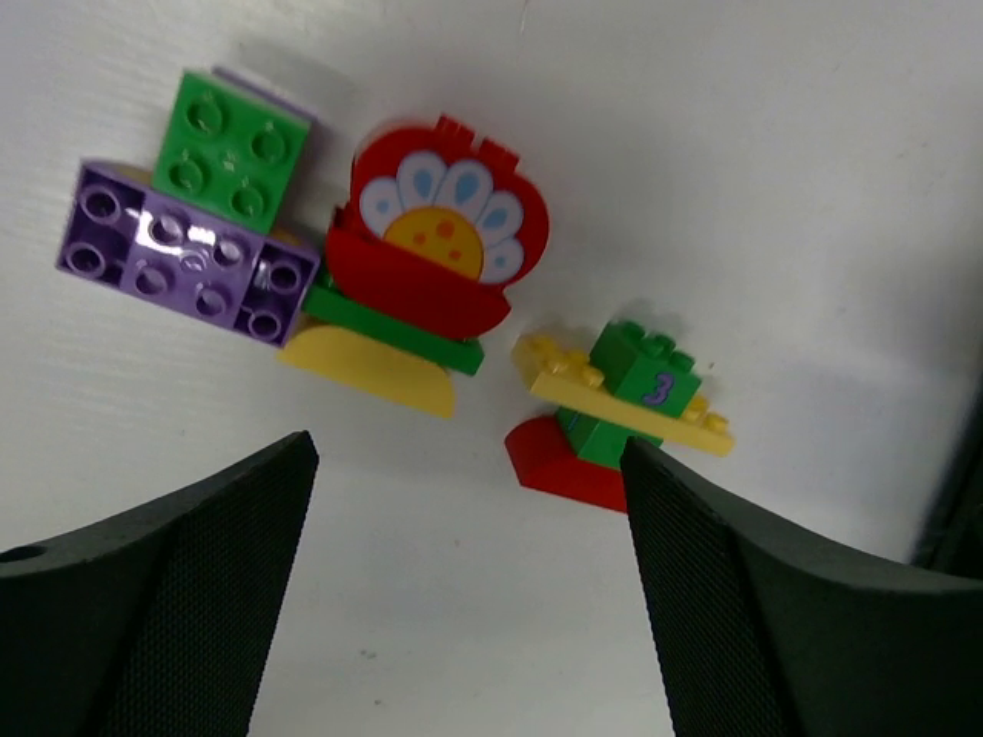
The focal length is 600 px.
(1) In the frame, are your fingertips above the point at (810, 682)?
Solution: Yes.
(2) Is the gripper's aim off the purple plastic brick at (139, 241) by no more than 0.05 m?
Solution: no
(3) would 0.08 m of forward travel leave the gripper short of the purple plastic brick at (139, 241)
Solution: no
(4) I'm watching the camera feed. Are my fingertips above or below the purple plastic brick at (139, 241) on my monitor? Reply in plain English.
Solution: In the picture, the fingertips are below the purple plastic brick at (139, 241).
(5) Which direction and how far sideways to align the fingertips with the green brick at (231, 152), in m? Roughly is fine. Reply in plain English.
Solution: It comes to 0.06 m left.
